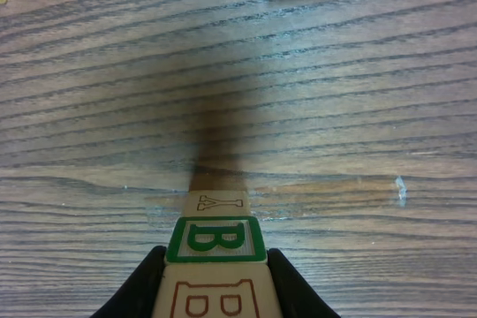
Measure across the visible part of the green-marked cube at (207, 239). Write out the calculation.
Actual span: about 2.9 cm
Endpoints: (170, 240), (261, 239)
Span in the image = sqrt((261 - 170)^2 + (240 - 239)^2) = 91 px
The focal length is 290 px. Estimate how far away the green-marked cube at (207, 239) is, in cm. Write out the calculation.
Depth = focal length * actual span / span in the image = 290 * 2.9 / 91 = 9.2 cm
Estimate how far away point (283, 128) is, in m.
0.136
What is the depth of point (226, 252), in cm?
8.5
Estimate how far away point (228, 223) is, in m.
0.099
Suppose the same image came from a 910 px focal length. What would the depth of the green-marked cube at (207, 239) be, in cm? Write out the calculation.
Depth = focal length * actual span / span in the image = 910 * 2.9 / 91 = 29.0 cm
